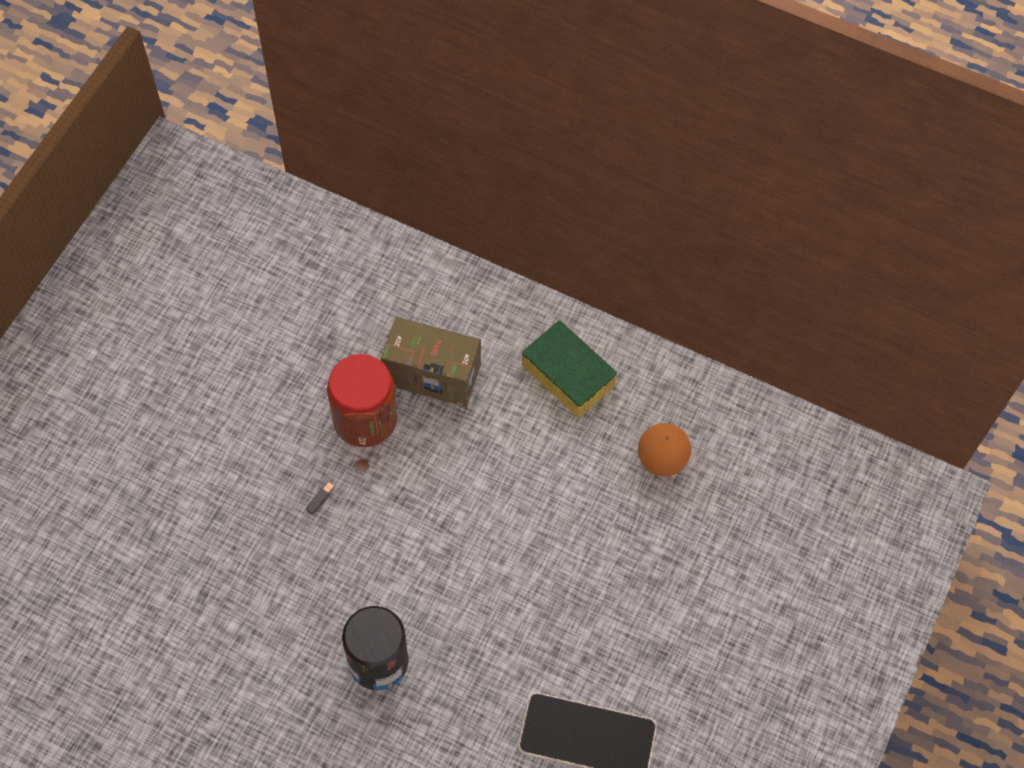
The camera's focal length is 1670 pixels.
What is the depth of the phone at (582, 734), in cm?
201.4
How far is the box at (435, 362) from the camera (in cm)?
215.2
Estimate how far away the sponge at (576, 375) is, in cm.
222.7
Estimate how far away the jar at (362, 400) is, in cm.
210.7
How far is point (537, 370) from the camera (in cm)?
219.8
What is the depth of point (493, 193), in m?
2.727
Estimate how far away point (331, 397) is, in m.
2.099
